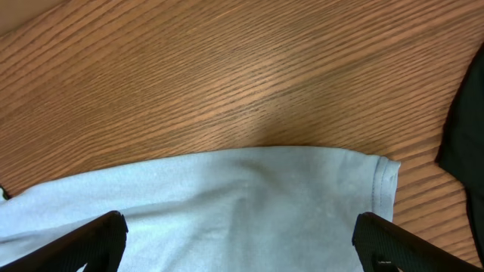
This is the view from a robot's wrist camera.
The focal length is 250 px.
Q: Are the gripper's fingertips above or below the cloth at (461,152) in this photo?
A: below
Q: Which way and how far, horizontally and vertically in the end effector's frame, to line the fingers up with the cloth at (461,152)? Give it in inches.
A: 6.9 to the right; 0.8 down
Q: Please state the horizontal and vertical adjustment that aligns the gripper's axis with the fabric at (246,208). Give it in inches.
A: 0.2 to the right; 3.3 down
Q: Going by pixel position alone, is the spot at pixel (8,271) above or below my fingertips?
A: below
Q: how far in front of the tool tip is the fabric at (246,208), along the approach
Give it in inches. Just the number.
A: 4.2
